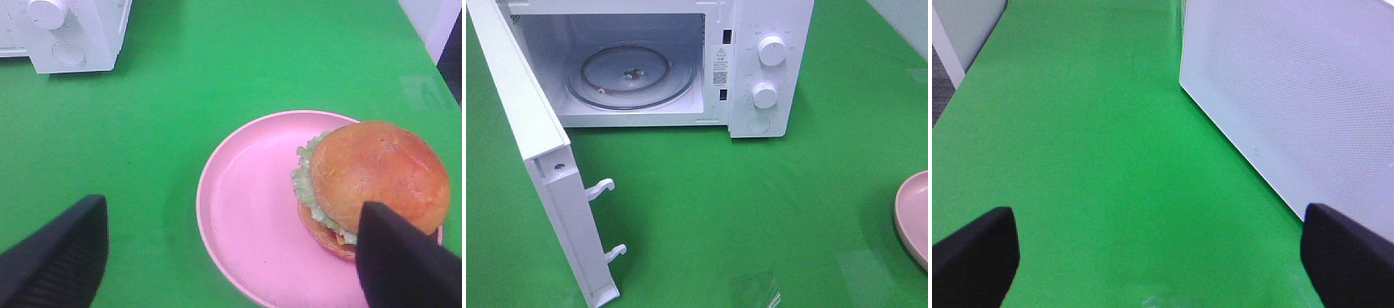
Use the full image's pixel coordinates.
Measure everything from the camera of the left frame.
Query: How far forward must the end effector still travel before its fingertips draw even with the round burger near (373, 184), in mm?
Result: 169
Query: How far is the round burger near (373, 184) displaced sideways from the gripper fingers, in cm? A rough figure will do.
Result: 10 right
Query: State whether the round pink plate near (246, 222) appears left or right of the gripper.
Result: right
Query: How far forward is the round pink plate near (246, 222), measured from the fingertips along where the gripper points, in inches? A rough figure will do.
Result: 9
